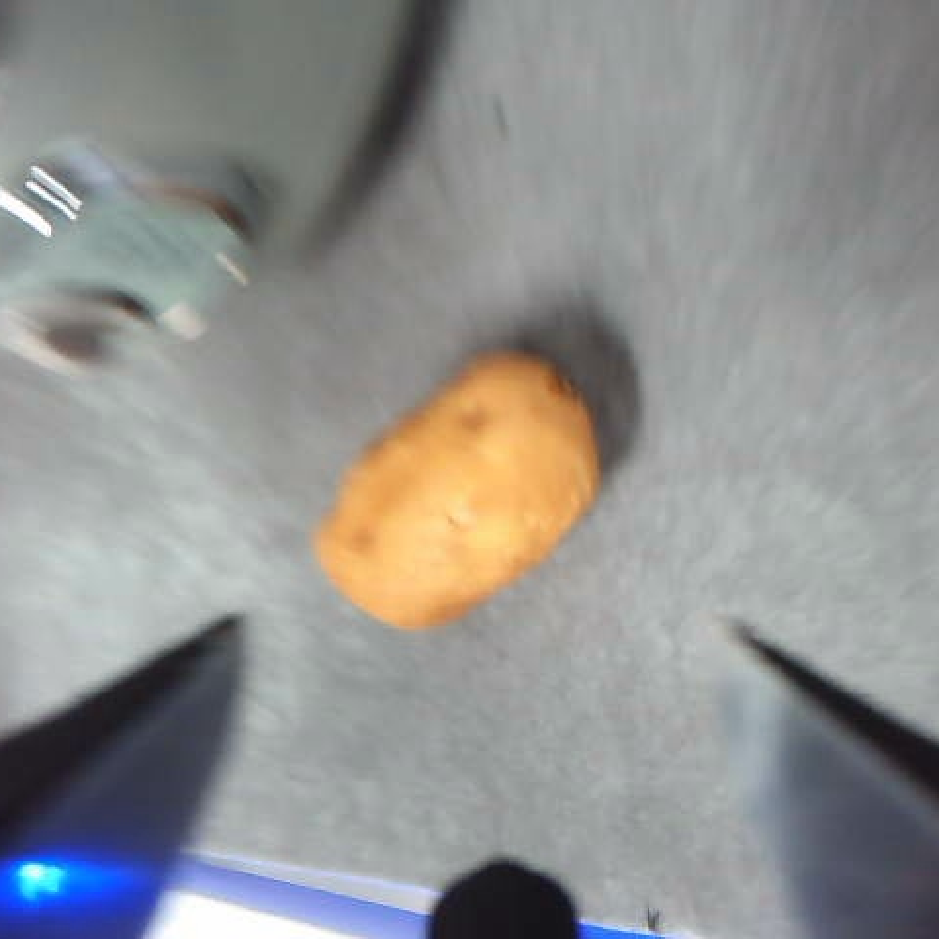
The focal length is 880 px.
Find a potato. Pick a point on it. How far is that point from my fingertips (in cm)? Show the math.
Where the fingertips would meet: at (492, 636), depth: about 13.4 cm
Potato: at (480, 480), depth: about 23.3 cm
Forward = object depth - fingertip depth = 23.3 - 13.4 = 9.9 cm
Right of the fingertips: about -0.3 cm
Down from the fingertips: about -2.2 cm
Total distance = sqrt(forward^2 + right^2 + down^2) = sqrt(9.9^2 + (-0.3)^2 + (-2.2)^2) = 10.1 cm
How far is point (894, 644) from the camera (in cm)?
23.0
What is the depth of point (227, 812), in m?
0.394
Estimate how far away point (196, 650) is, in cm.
11.3
